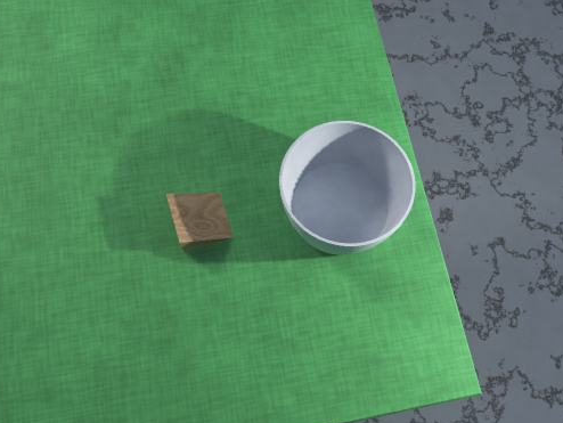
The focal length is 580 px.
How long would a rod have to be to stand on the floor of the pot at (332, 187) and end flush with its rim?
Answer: 3 inches
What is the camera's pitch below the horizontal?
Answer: 68 deg
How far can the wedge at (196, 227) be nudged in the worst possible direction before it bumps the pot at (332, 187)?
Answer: 3 inches
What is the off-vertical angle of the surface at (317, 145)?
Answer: 10 deg
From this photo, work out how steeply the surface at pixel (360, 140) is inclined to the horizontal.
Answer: 81 deg
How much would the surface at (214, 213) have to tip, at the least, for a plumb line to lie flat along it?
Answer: 61 deg
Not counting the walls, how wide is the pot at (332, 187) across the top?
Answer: 6 inches
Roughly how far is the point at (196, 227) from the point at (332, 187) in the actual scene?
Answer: 7 inches
